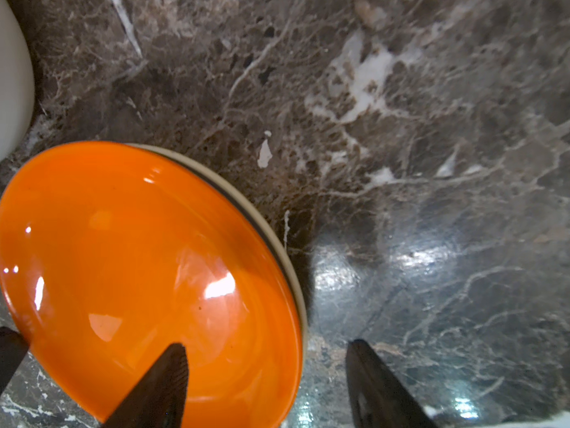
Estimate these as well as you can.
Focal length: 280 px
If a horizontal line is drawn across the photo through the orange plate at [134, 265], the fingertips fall below it.
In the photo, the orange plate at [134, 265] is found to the left of the gripper.
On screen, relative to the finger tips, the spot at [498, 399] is lower.
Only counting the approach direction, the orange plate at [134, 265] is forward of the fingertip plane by 40 mm.
